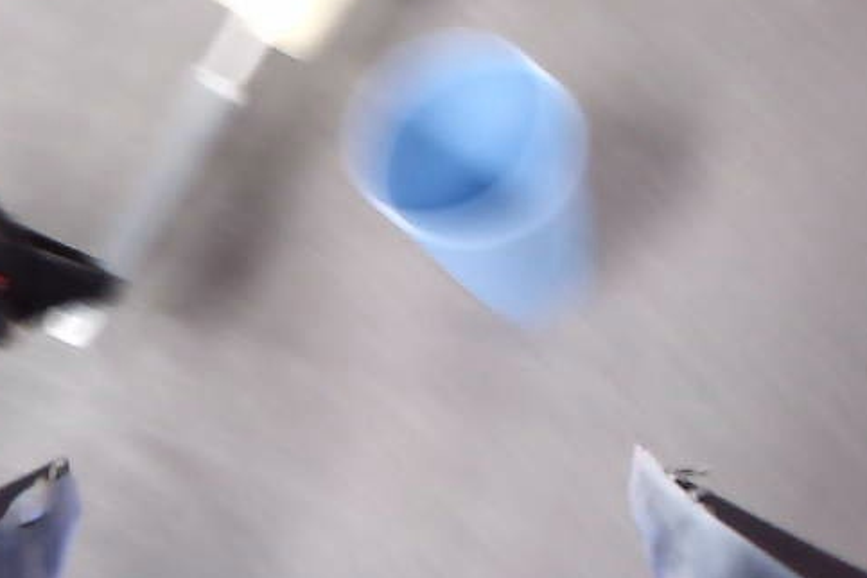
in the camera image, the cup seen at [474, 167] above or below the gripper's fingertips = above
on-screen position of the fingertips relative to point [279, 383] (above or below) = below
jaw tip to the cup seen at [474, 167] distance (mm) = 274
